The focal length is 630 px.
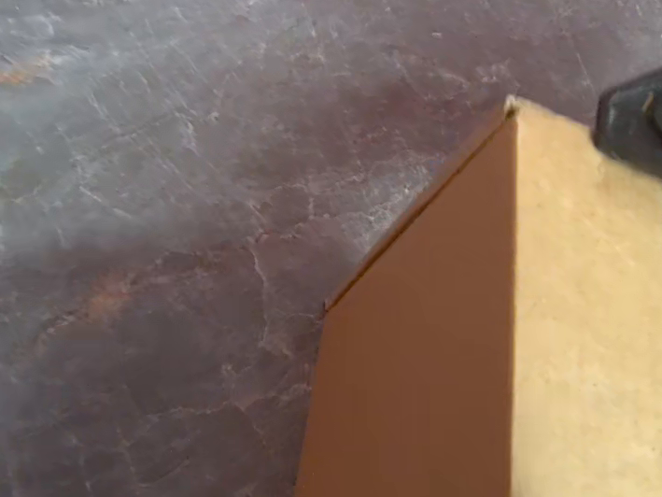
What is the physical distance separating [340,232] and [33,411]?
141 millimetres

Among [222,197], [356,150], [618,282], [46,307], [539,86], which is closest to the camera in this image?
[618,282]

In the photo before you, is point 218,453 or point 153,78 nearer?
point 218,453

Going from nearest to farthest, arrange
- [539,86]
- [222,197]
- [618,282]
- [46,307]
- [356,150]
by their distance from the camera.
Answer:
1. [618,282]
2. [46,307]
3. [222,197]
4. [356,150]
5. [539,86]

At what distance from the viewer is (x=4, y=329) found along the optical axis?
224mm

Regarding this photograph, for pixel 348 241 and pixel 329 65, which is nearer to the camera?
pixel 348 241

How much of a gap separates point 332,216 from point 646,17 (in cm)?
31.4

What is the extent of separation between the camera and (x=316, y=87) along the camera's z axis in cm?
31.7

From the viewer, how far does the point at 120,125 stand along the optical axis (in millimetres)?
270

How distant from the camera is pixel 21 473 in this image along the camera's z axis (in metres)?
0.209

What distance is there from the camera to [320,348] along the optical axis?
0.846 feet

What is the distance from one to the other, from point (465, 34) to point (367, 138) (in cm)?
10.9

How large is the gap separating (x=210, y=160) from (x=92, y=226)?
0.058m

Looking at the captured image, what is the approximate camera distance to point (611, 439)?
0.397 feet

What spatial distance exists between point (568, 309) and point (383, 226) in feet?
0.563

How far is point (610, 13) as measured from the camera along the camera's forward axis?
0.439m

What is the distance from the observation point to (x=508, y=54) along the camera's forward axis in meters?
0.381

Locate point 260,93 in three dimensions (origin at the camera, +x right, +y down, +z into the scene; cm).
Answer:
(-3.4, -7.0, 30.3)

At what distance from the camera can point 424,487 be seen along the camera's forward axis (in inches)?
5.62

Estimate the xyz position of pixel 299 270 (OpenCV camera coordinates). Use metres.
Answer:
(-0.014, 0.008, 0.274)

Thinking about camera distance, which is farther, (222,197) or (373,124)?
(373,124)

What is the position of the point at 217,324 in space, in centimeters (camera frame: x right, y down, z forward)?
(-4.5, 2.8, 25.2)

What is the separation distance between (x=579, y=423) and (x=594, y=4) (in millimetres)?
394
